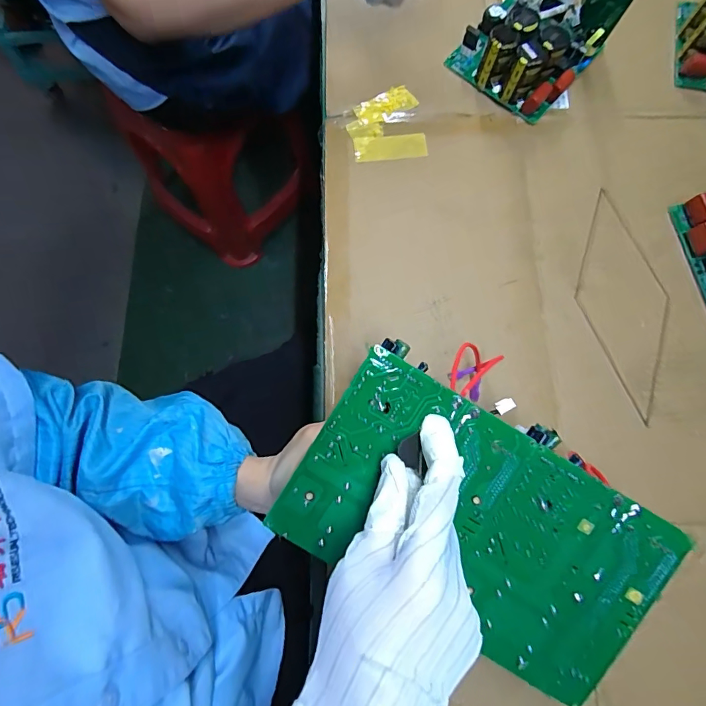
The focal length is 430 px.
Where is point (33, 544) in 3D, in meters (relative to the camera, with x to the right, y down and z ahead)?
(-0.170, 0.100, 0.231)

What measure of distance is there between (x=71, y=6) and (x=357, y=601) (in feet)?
2.332

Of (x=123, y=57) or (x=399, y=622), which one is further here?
(x=123, y=57)

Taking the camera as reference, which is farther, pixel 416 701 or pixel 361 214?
pixel 361 214

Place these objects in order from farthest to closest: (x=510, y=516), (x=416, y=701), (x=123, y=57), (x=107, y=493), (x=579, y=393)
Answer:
1. (x=123, y=57)
2. (x=579, y=393)
3. (x=107, y=493)
4. (x=510, y=516)
5. (x=416, y=701)

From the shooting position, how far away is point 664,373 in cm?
39.7

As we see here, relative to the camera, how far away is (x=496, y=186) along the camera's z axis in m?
0.420

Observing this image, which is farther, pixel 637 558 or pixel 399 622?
pixel 637 558

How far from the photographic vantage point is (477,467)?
280 mm

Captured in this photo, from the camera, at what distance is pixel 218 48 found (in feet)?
1.792

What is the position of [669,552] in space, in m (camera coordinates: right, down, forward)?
(0.204, 0.127, 0.293)

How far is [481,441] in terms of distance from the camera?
0.912 ft

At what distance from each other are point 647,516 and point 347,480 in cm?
19.3

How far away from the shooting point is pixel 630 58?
1.571 ft

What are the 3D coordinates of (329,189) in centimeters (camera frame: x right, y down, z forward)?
(-2.4, -16.8, 42.3)

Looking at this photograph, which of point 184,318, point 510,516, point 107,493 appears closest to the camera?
point 510,516

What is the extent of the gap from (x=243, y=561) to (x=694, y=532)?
0.409 m

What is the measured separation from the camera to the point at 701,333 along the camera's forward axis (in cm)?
40.7

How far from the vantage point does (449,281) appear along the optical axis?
0.404 meters

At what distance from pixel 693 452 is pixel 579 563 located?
0.177 meters

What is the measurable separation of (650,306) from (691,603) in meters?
0.246

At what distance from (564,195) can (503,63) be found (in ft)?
0.485

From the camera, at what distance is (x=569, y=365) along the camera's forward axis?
0.393m
